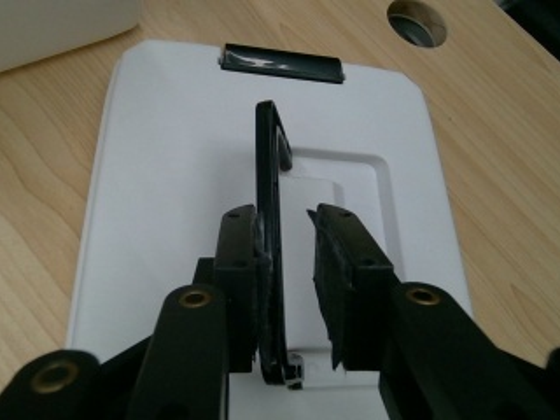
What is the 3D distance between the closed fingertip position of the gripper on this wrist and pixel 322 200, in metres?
0.08

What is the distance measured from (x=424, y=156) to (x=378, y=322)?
155mm

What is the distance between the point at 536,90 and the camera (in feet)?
0.98

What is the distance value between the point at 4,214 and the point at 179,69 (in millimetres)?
111

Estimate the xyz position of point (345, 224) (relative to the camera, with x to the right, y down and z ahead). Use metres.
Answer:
(0.016, 0.004, 0.095)

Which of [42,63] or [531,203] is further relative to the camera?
[531,203]

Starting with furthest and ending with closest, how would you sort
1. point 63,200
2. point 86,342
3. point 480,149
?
1. point 480,149
2. point 63,200
3. point 86,342

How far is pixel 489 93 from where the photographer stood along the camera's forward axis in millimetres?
286

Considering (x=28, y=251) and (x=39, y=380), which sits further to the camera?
(x=28, y=251)

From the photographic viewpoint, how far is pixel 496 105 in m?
0.28

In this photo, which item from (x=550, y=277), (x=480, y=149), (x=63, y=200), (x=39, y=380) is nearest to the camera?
(x=39, y=380)

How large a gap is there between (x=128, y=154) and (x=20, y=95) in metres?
0.08

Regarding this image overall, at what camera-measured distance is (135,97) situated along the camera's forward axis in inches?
7.11

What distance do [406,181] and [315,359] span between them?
103 millimetres

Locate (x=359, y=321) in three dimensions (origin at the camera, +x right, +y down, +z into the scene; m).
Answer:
(0.016, 0.023, 0.078)

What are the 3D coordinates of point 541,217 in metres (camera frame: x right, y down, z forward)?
(0.167, 0.005, 0.253)

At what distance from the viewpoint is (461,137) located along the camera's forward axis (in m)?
0.26

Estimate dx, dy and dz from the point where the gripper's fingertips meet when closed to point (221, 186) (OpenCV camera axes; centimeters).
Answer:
(-2.9, -1.7, 6.2)

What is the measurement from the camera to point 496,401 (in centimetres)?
5.1

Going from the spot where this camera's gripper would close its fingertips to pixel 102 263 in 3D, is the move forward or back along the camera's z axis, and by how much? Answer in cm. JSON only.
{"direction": "forward", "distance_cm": 3.6}

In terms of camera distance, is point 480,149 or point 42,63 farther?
point 480,149

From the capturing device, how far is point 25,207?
0.570ft

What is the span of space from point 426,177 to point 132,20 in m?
0.19

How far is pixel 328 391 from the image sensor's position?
15.4 cm

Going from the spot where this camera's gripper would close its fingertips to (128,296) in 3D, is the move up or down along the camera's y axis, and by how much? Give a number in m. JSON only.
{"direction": "down", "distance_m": 0.028}

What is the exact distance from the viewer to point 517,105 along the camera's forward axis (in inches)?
11.33

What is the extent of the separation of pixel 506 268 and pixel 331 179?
12.3 centimetres
